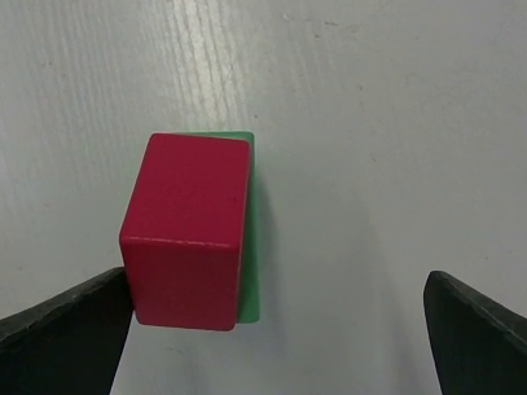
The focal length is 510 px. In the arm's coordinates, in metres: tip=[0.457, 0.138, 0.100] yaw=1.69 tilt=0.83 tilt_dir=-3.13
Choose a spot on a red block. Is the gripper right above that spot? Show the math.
Red block: pixel (183, 229)
Spot straight below the gripper: (262, 249)
Offset right in the picture ~ -0.025 m
Offset up in the picture ~ 0.016 m
Picture right, in the arm's axes = (cos(yaw), sin(yaw)) = (cos(1.69), sin(1.69)) = (-0.119, 0.993)
Picture up, in the arm's axes = (-sin(yaw), cos(yaw)) = (-0.993, -0.119)
Move = offset right * picture right + offset up * picture up = -0.025 * (-0.119, 0.993) + 0.016 * (-0.993, -0.119) = (-0.013, -0.027) m
New position = tip + move = (0.457, 0.138) + (-0.013, -0.027) = (0.444, 0.111) m
Length of the move = sqrt((-0.013)**2 + (-0.027)**2) = 0.030 m
Lined up (within 0.02 m)? 0.030 >= 0.02, so no
